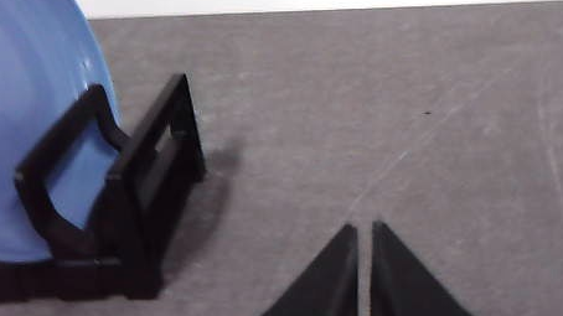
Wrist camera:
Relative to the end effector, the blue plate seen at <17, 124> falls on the left.
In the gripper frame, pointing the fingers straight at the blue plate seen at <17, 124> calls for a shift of 20.3 cm left and 5.6 cm down.
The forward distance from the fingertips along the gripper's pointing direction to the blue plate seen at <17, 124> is 20.2 cm.
